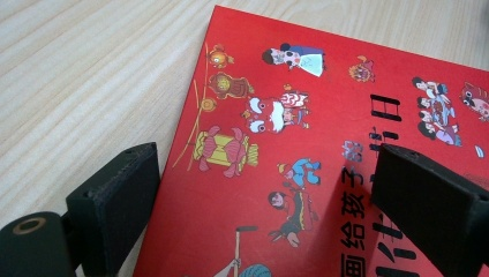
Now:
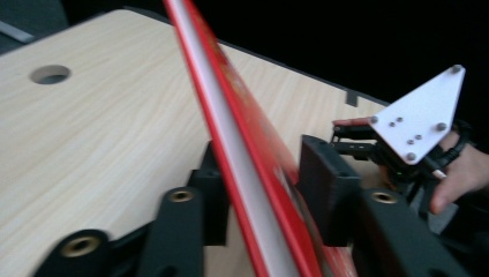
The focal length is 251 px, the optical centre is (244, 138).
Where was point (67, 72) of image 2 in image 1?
out of view
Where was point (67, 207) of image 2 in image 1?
[82, 31]
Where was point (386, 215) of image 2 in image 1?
on the gripper
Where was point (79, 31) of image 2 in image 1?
out of view
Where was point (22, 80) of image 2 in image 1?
out of view
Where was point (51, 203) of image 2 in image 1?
[52, 22]
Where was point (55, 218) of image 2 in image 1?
[63, 48]
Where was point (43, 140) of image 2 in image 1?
out of view
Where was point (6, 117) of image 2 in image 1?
out of view
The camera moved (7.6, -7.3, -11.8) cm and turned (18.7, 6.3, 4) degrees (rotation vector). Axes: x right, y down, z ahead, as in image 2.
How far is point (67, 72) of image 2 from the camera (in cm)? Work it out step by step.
Match in image 1: out of view, so can't triangulate
Estimated depth ≈ 38.0 cm
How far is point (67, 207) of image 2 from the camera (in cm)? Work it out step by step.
Match in image 1: (82, 31)
Lens distortion: small
With the camera's turn undone = (82, 31) rotated by (-18.7, -6.3, -4) degrees = (50, 126)
Parallax in y = 126 - 207 = -81 px
Pixels from centre = 126 - 138 = -12 px
Depth = (focal length * move down - pixels from centre * move ahead) / parallax = (251 * (-7.3) - (-12) * (-11.8)) / (-81) = (-1832.3 - 141.6) / (-81) = -1973.9 / (-81) = 24.4 cm
